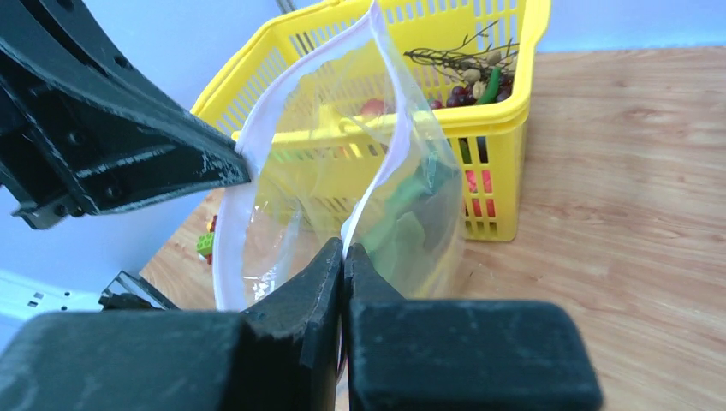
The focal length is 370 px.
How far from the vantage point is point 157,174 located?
18.1cm

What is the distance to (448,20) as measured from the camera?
1.721ft

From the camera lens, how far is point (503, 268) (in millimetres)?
447

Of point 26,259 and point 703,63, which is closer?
point 703,63

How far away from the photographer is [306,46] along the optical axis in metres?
0.637

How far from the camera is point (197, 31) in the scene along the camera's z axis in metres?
0.787

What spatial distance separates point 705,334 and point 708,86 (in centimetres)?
35.5

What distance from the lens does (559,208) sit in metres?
0.467

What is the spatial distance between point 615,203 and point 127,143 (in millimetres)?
501

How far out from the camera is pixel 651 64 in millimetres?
552

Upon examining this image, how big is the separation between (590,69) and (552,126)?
141 mm

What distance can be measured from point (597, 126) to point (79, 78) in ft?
1.945

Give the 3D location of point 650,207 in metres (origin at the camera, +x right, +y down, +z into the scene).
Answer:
(0.338, 0.005, 0.422)

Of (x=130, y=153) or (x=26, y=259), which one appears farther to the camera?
(x=26, y=259)

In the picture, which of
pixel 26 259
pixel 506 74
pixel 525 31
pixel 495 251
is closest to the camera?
pixel 525 31

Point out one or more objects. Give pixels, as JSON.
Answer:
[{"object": "zipper", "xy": [395, 152]}]

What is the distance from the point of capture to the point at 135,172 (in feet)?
0.596

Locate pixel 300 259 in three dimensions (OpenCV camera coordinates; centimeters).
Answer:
(-3.1, 2.9, 19.1)
